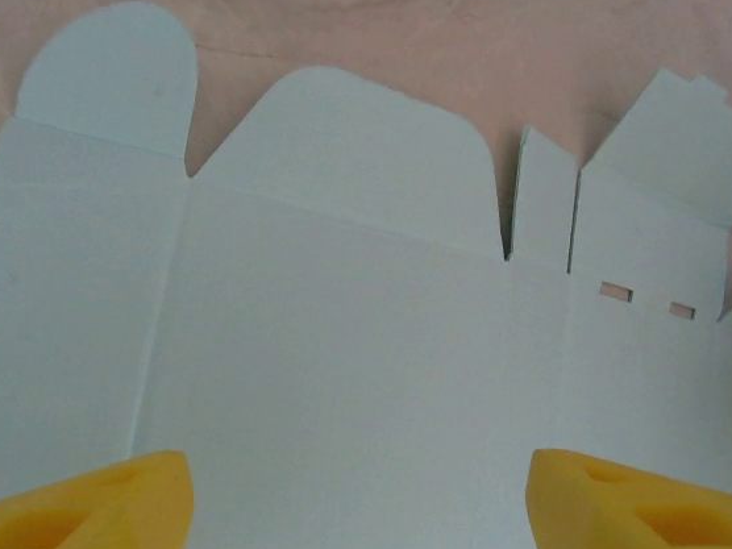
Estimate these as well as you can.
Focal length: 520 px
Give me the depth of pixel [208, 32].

13.5 cm

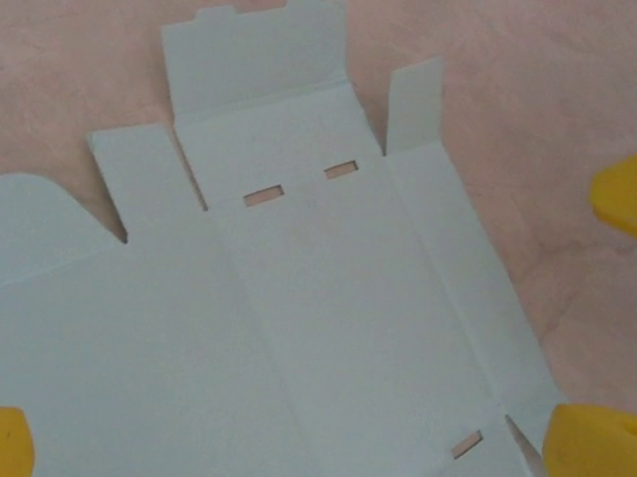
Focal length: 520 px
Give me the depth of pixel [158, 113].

22.4 cm

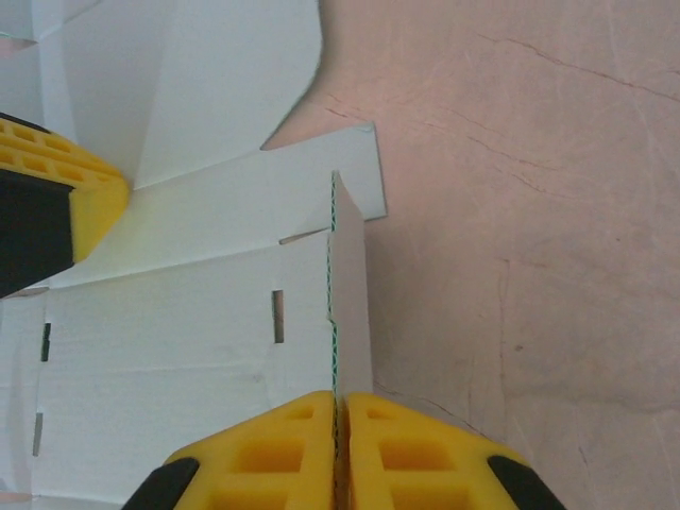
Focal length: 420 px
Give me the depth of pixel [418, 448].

7.1 cm

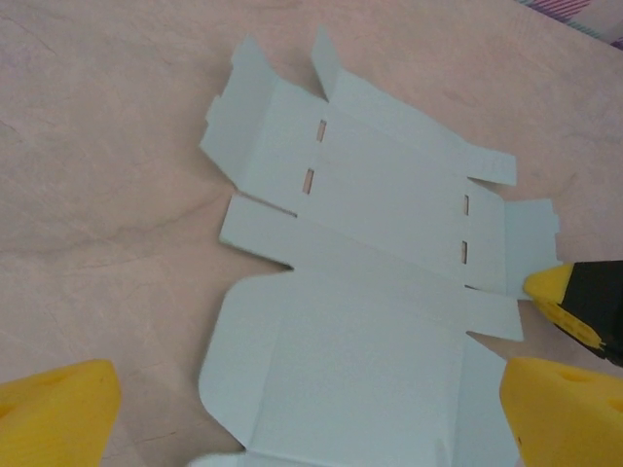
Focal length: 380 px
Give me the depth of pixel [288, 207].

25.5 cm

